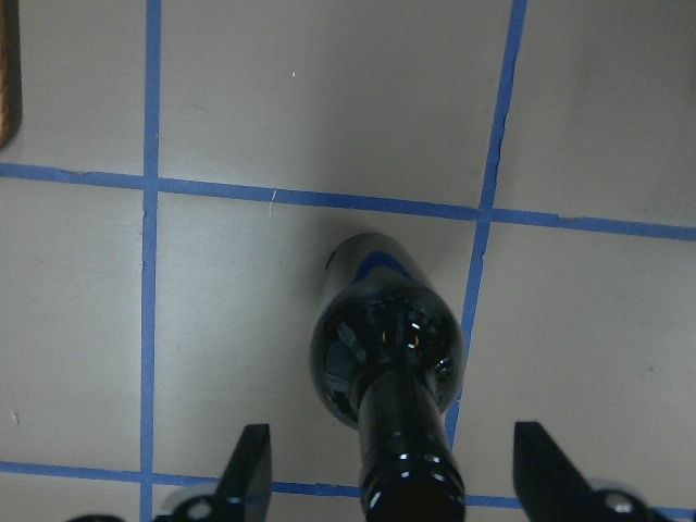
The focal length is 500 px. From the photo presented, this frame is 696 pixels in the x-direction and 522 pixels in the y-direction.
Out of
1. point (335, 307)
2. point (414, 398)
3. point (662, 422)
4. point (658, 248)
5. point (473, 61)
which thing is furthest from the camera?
point (662, 422)

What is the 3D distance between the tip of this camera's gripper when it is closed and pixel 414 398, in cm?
1.7

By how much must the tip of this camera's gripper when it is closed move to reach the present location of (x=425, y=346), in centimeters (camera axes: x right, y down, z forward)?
(1.8, -2.3, 4.4)

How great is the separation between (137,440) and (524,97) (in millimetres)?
395

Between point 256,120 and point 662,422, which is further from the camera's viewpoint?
point 662,422

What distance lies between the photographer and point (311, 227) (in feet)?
1.208

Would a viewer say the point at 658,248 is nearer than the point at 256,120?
No

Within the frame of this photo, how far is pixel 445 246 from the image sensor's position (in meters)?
0.373

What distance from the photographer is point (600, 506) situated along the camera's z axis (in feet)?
0.344

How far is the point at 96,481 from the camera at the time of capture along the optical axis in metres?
0.412

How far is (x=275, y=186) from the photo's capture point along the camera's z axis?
0.361m

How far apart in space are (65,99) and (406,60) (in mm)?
236

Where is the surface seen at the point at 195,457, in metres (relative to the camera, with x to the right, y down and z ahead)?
(-0.128, 0.160, 0.409)

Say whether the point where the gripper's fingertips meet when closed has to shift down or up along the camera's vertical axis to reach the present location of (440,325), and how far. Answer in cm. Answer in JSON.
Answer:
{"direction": "up", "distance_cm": 3.0}

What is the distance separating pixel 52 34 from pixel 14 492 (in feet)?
1.184

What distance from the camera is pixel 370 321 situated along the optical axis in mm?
208

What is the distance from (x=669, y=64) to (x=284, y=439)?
0.397 metres

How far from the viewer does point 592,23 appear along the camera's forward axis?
0.340 meters

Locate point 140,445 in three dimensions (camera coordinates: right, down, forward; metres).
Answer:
(-0.171, 0.150, 0.405)

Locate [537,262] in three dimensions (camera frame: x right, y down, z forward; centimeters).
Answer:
(13.9, 0.2, 37.7)

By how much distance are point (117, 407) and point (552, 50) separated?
0.418 meters

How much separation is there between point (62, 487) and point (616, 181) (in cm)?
49.8

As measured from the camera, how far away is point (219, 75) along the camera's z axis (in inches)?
13.55

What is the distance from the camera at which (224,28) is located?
0.338 metres

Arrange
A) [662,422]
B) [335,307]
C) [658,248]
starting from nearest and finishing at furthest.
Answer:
1. [335,307]
2. [658,248]
3. [662,422]

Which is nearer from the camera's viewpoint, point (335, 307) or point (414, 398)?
point (414, 398)

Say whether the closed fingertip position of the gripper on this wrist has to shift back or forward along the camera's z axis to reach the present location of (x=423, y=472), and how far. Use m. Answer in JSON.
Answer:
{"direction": "back", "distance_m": 0.026}
